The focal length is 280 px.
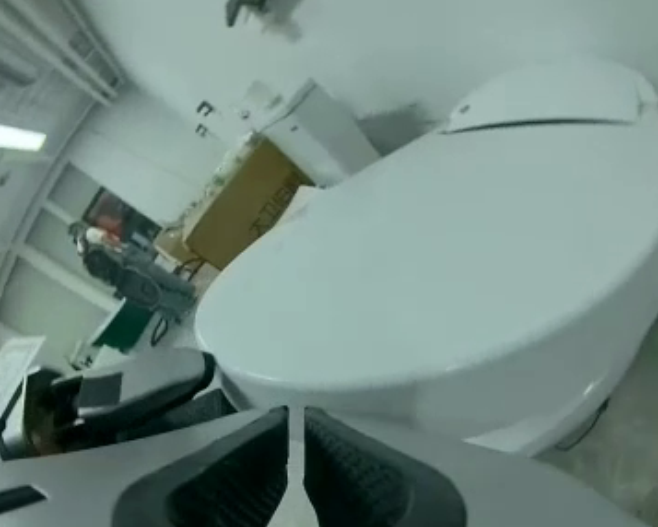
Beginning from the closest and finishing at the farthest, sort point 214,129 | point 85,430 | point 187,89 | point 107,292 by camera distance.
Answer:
point 85,430
point 187,89
point 214,129
point 107,292

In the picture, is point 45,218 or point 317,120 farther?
point 45,218

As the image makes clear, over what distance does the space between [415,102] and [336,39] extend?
28.5 cm

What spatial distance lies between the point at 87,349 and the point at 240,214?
4485 mm

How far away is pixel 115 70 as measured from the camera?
254.7cm

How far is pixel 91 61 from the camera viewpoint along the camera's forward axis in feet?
6.743

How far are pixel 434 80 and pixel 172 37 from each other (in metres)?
1.509

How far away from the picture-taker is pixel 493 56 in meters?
0.446

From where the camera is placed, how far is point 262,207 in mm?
1203

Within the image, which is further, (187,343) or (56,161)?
(56,161)

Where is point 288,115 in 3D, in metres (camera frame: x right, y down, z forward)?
(-0.096, -0.374, 0.649)

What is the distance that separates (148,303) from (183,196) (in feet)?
7.050

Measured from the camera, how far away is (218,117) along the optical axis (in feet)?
7.192

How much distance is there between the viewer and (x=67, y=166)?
3064mm

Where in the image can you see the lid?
(445,253)

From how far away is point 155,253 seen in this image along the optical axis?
161.28 inches

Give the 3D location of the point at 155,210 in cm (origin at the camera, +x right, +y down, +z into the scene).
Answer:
(-266.2, -84.5, 378.9)

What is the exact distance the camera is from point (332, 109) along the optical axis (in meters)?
0.675
